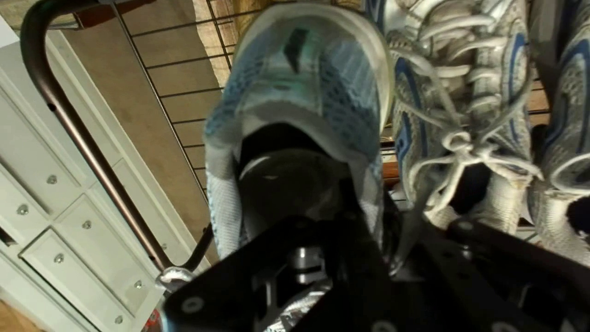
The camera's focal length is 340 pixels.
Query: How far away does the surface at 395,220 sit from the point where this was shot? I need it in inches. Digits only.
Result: 5.0
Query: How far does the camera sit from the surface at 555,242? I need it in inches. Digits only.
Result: 9.7
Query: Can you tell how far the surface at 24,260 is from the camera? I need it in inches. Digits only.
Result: 49.5
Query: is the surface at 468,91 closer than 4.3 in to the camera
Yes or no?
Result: No
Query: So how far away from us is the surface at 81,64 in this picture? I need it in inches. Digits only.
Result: 63.3
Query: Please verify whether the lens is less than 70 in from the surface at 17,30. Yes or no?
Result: Yes
